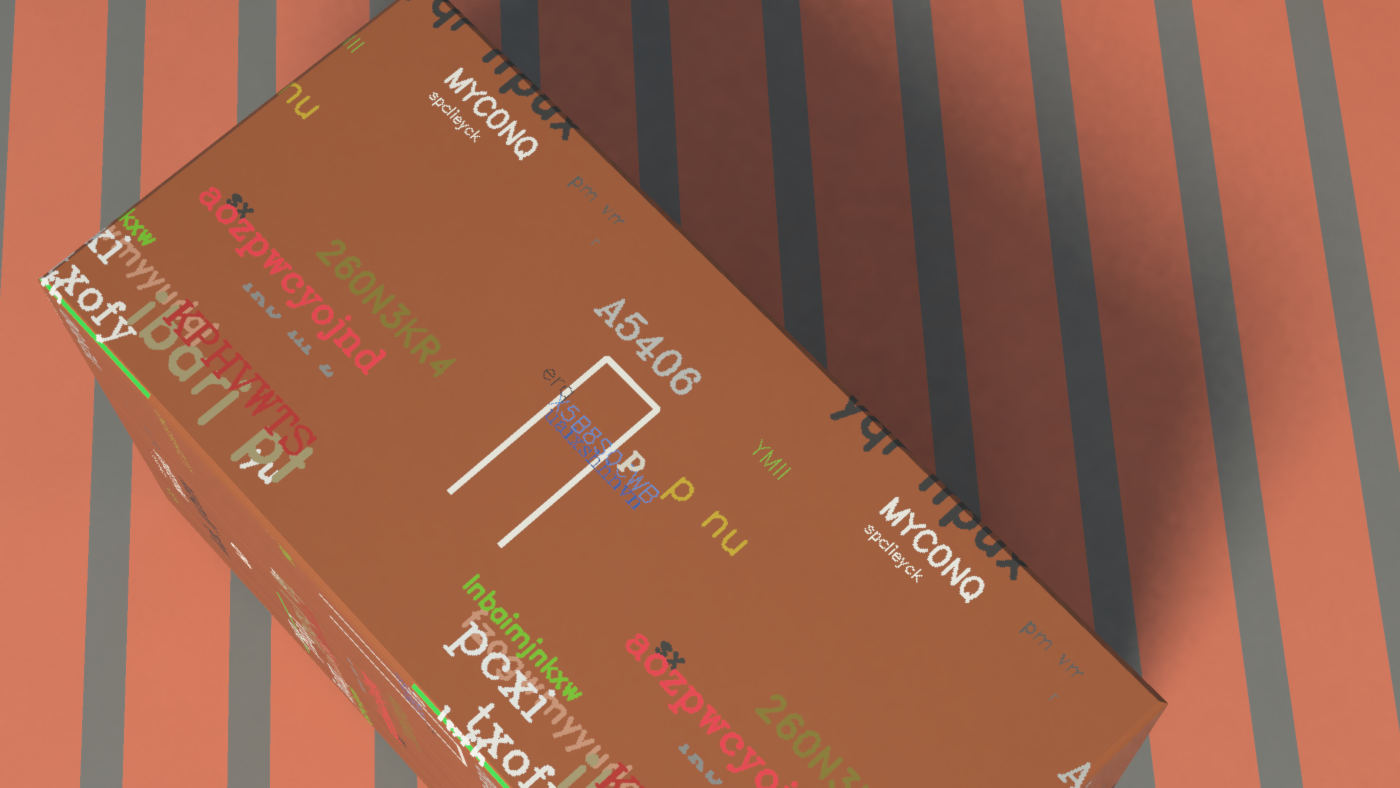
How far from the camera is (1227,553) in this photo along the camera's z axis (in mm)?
351

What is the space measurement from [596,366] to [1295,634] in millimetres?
118

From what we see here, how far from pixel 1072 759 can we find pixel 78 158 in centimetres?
18.4

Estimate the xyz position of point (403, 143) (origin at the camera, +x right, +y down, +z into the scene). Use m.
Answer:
(-0.034, -0.028, 0.290)

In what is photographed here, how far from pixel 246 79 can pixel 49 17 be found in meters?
0.032

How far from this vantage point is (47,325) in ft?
1.194

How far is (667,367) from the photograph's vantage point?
280 millimetres

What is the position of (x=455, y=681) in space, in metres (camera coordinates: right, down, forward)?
(-0.025, 0.030, 0.267)

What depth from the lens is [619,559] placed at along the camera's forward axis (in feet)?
0.893

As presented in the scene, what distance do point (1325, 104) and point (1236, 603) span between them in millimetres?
78

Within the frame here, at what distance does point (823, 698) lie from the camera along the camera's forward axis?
267 mm

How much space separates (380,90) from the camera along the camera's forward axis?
29.3 centimetres

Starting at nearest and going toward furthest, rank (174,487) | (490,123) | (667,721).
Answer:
(667,721) → (490,123) → (174,487)

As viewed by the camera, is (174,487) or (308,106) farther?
(174,487)

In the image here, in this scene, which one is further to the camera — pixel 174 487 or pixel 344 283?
pixel 174 487

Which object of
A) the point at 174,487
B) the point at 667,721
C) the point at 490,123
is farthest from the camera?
the point at 174,487

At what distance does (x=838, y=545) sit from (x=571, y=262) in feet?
0.144

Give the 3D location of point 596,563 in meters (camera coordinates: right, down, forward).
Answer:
(-0.011, 0.018, 0.272)

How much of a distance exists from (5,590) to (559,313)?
0.359 ft

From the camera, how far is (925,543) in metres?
0.273

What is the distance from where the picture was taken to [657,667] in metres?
0.268

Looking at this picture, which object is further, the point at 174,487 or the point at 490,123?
the point at 174,487

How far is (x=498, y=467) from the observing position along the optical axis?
0.276 metres
